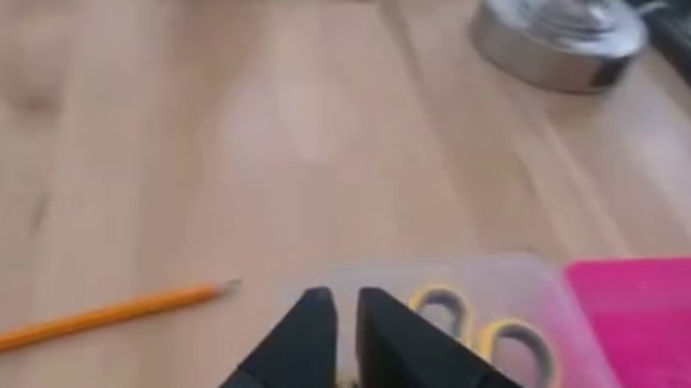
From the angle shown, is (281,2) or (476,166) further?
(281,2)

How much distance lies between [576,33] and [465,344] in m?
0.30

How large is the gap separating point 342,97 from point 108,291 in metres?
0.21

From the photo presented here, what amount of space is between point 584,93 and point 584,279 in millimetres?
217

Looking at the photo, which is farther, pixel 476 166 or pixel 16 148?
pixel 476 166

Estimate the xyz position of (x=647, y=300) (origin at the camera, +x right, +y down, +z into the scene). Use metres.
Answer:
(0.159, 0.057, 0.344)

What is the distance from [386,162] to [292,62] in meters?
0.11

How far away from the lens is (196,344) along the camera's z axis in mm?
278

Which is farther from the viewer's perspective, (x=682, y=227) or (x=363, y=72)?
(x=363, y=72)

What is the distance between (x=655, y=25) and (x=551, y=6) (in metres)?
0.14

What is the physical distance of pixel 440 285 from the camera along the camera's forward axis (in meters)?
0.30

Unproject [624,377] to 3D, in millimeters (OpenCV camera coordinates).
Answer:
(135, 90, 313)

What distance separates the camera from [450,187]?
39.0cm

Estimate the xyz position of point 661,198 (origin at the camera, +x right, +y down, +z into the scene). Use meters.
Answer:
(0.204, 0.004, 0.426)

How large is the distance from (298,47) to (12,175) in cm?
22.5

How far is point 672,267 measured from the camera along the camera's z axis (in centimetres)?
34.1

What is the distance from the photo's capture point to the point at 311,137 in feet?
1.30

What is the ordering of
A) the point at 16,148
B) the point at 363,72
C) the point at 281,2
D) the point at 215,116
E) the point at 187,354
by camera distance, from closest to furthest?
the point at 187,354
the point at 16,148
the point at 215,116
the point at 363,72
the point at 281,2

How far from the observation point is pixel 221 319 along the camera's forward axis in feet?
0.95

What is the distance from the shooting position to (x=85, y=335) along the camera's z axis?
26.8cm

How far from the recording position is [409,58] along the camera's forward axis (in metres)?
0.48

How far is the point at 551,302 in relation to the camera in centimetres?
29.9

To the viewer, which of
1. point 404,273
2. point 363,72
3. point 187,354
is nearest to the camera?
point 187,354
